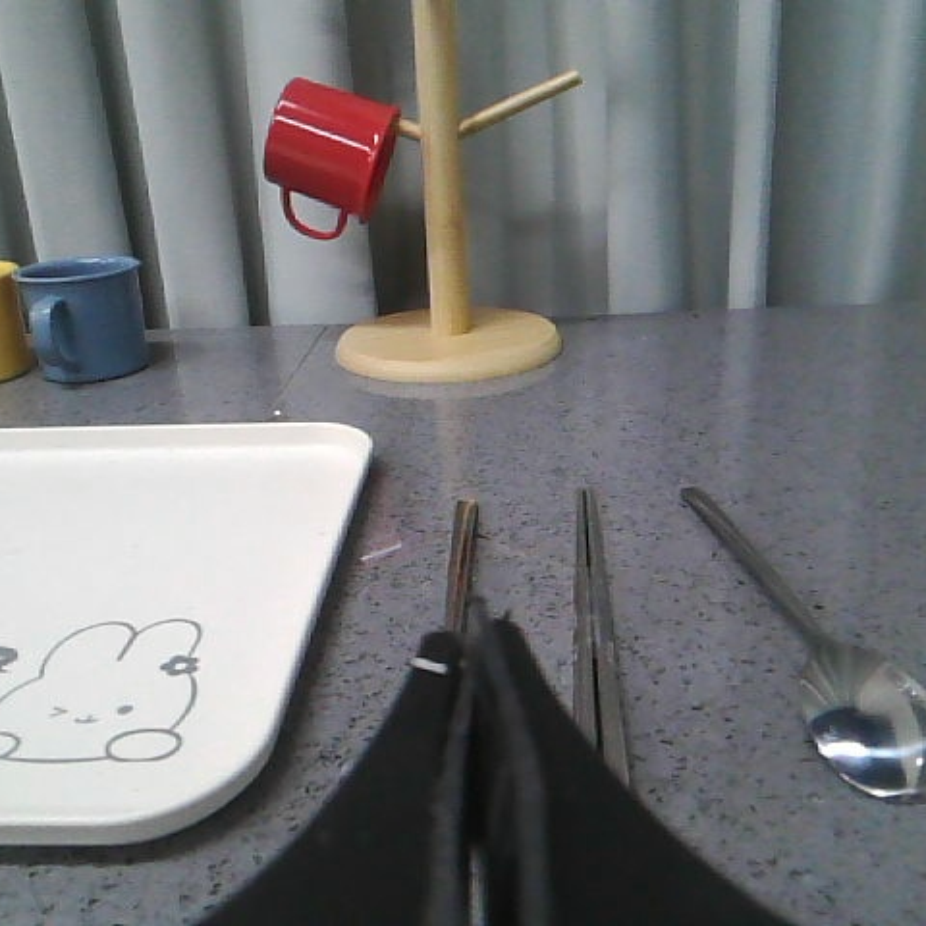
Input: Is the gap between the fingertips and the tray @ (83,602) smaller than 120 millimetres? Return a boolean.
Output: false
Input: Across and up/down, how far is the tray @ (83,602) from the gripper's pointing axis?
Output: left by 136 millimetres, then down by 101 millimetres
